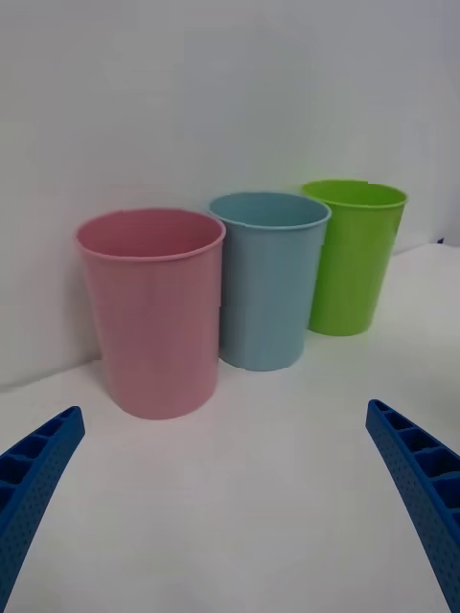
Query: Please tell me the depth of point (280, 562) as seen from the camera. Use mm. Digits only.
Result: 328
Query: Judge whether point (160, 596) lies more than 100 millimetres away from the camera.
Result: yep
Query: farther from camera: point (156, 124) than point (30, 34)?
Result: yep
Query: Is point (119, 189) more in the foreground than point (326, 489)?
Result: nope
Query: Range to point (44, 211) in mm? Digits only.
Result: 438
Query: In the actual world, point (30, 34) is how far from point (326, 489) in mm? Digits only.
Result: 541
